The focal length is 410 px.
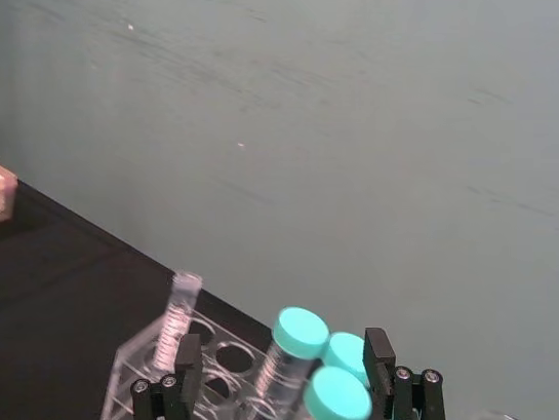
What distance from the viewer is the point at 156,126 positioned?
2.738 ft

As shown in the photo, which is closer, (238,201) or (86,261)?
(86,261)

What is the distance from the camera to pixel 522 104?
59.0 cm

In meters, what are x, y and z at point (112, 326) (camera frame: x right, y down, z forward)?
(-0.157, 0.109, 0.373)

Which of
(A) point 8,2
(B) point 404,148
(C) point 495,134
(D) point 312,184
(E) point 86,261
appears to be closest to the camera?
(E) point 86,261

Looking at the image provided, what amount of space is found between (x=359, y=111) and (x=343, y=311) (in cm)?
38.0

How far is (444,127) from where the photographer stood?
63.7 centimetres

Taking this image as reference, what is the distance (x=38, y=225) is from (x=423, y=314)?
2.053ft

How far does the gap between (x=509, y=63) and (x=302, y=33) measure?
320 millimetres

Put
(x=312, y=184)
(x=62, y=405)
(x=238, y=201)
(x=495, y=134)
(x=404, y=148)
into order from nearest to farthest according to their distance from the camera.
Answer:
(x=62, y=405)
(x=495, y=134)
(x=404, y=148)
(x=312, y=184)
(x=238, y=201)

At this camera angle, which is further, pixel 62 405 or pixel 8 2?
pixel 8 2

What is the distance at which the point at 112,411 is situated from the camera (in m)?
0.295

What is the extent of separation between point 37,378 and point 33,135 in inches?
33.34

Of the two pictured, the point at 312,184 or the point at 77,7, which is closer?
the point at 312,184

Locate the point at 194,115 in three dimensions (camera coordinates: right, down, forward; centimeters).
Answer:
(-17.0, -18.8, 79.7)

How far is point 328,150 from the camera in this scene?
71.7cm

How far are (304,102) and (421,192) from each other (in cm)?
25.2

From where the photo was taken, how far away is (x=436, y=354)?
0.743 meters

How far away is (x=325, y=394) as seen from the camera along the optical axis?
21.7 centimetres

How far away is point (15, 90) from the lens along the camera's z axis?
95.2 centimetres

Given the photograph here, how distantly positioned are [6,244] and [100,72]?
0.559m

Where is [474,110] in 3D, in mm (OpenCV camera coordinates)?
(294, -151, 615)

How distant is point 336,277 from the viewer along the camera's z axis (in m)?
0.777
